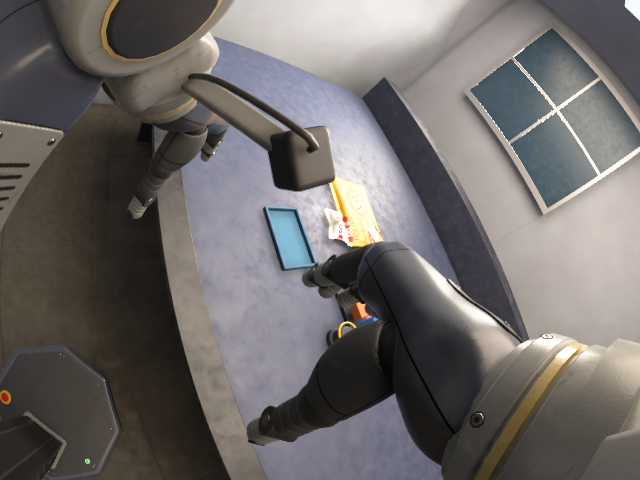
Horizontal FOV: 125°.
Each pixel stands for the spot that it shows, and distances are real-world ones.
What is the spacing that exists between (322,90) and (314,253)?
1.207 meters

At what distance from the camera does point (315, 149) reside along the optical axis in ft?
0.354

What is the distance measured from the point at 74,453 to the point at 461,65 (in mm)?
3372

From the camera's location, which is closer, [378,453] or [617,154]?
[378,453]

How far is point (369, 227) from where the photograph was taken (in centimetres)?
114.5

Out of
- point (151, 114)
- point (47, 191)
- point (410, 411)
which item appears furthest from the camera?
point (47, 191)

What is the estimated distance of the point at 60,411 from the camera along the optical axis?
0.596 m

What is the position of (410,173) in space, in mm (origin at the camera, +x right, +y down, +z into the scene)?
(594, -436, 1833)

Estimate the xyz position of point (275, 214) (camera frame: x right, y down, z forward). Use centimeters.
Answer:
(-14.1, -8.1, 92.0)

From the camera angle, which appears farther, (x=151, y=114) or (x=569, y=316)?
(x=569, y=316)

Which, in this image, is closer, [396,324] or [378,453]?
[396,324]

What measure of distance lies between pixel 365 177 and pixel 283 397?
1.102m

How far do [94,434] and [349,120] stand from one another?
6.516 ft

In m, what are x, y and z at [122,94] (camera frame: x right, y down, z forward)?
(-0.086, -0.063, 0.097)

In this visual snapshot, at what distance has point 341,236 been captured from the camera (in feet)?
3.397

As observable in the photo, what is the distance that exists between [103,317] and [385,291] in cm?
142.2

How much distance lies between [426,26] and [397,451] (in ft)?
8.714

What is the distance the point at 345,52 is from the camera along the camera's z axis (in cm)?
189.6

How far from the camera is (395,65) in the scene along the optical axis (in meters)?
2.151

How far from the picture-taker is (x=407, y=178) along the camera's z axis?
5.974ft

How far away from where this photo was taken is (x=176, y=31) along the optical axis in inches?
2.84

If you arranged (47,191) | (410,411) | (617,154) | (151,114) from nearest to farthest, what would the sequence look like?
(410,411) → (151,114) → (47,191) → (617,154)

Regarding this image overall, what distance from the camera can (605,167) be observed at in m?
1.262
